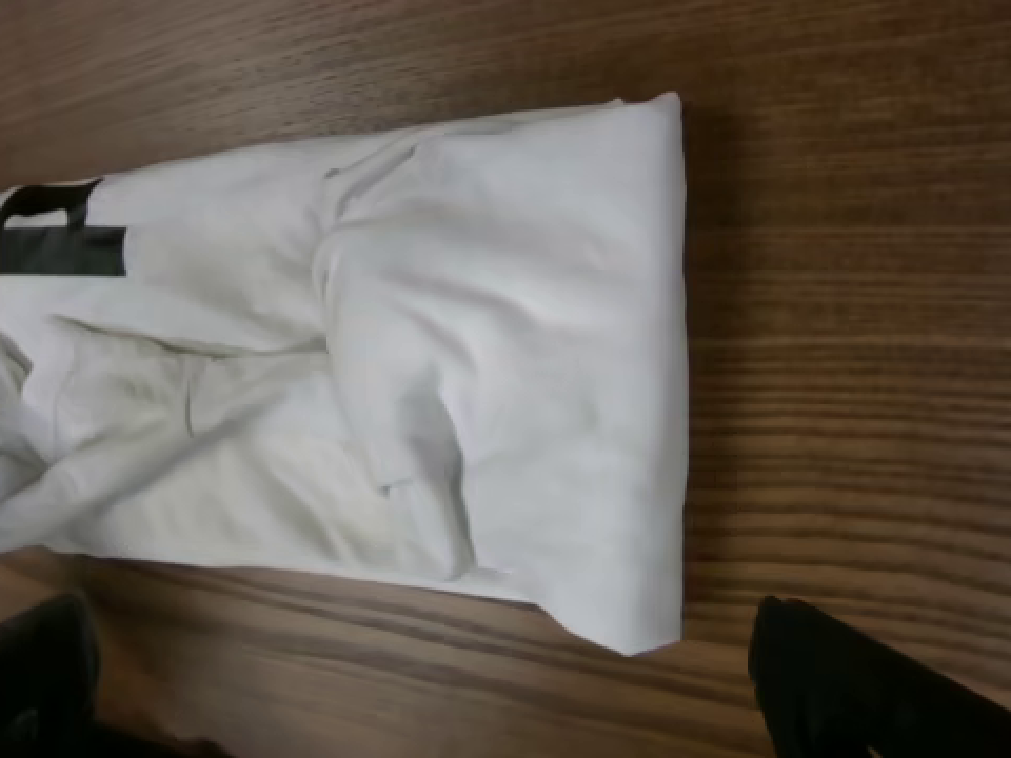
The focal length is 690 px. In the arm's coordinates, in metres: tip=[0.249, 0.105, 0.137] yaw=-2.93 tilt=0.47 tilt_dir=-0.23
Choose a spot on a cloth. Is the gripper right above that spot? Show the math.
Cloth: at (306, 356)
Spot straight below the gripper: (603, 423)
Offset right in the picture ≈ -0.117 m
Offset up in the picture ≈ 0.004 m
Picture right, in the arm's axes = (cos(yaw), sin(yaw)) = (cos(-2.93), sin(-2.93)) = (-0.978, -0.210)
Picture up, in the arm's axes = (-sin(yaw), cos(yaw)) = (0.210, -0.978)
Move = offset right × picture right + offset up × picture up = -0.117 × (-0.978, -0.210) + 0.004 × (0.210, -0.978) = (0.115, 0.021) m
New position = tip + move = (0.249, 0.105) + (0.115, 0.021) = (0.364, 0.126) m
Length of the move = √(0.115² + 0.021²) = 0.117 m
Lined up (within 0.02 m)? 0.117 ≥ 0.02, so no
